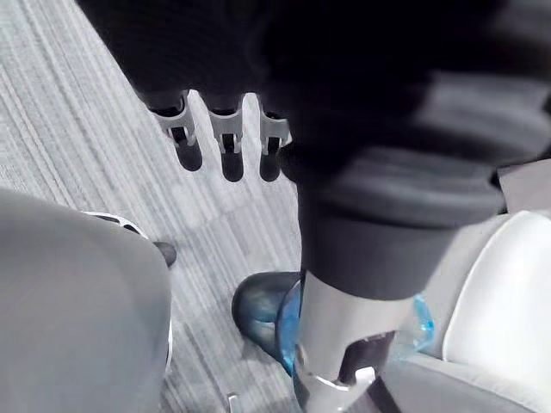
From the viewpoint of this photo, the small bin at pixel (263,314) is 52 centimetres away.
The distance of the spot at pixel (453,281) from the small bin at pixel (263,314) is about 48 centimetres.
The camera sees the spot at pixel (453,281) at a depth of 65 centimetres.
The distance between the lens and the spot at pixel (404,243) is 6 centimetres.
The z-distance from the camera to the spot at pixel (184,184) is 61 centimetres.
